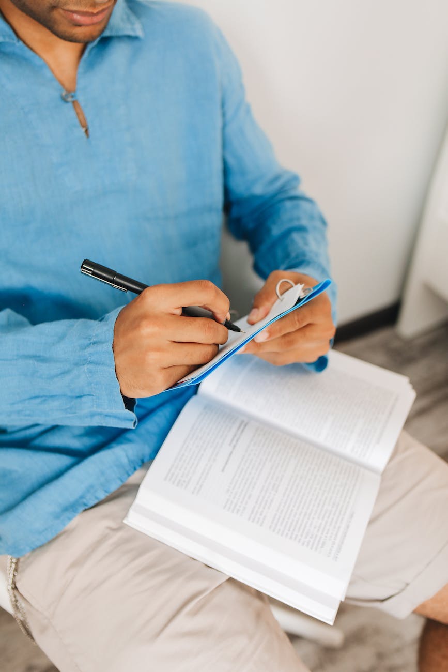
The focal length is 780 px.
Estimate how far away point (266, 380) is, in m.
0.795
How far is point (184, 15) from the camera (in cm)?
77.9
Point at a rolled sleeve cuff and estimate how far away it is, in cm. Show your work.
Position in the image: (107, 378)
Endpoints: (99, 320), (116, 426)
Span in the image = sqrt((116 - 99)**2 + (426 - 320)**2) = 107 px
Actual span ~ 9.1 cm
Distance from the camera = focal length * actual span / span in the image = 780 * 9.1 / 107 = 66.3 cm
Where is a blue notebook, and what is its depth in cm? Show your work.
Position in the image: (252, 331)
Endpoints: (171, 388), (327, 278)
Span in the image = sqrt((327 - 171)**2 + (388 - 278)**2) = 191 px
Actual span ~ 15.5 cm
Distance from the camera = focal length * actual span / span in the image = 780 * 15.5 / 191 = 63.3 cm
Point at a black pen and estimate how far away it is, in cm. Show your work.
Position in the image: (138, 288)
Endpoints: (80, 265), (240, 330)
Span in the image = sqrt((240 - 80)**2 + (330 - 265)**2) = 173 px
Actual span ~ 14.2 cm
Distance from the camera = focal length * actual span / span in the image = 780 * 14.2 / 173 = 64.0 cm
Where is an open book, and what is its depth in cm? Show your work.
Position in the image: (276, 474)
Endpoints: (187, 553), (397, 373)
Span in the image = sqrt((397 - 187)**2 + (553 - 373)**2) = 277 px
Actual span ~ 25.2 cm
Distance from the camera = focal length * actual span / span in the image = 780 * 25.2 / 277 = 71.0 cm
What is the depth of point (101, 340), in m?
0.653
